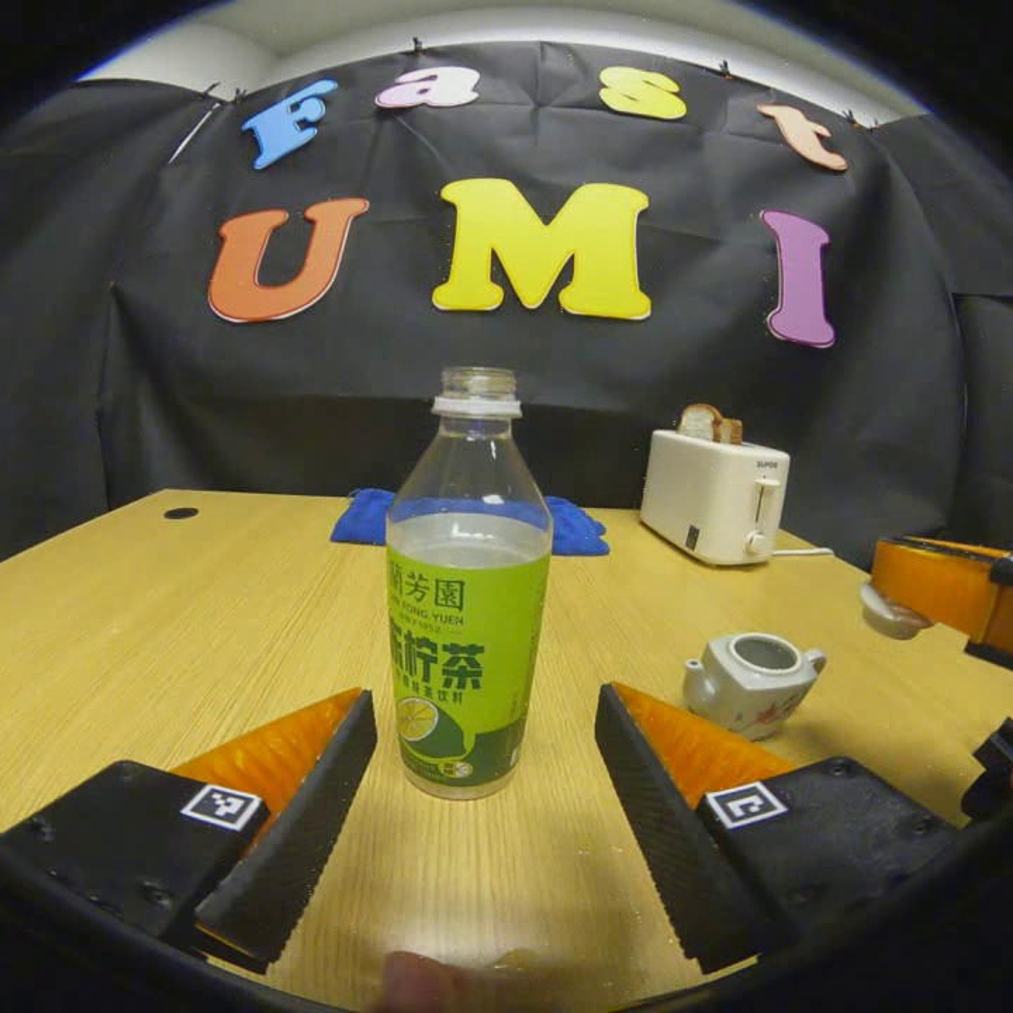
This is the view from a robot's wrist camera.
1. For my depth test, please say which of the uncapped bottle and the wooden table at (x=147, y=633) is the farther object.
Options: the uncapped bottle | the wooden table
the wooden table
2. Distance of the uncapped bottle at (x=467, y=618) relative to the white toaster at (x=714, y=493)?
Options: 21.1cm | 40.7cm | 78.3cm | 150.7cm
40.7cm
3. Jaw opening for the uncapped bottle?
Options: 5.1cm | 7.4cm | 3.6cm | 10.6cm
5.1cm
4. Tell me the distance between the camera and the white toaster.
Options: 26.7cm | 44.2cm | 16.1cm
44.2cm
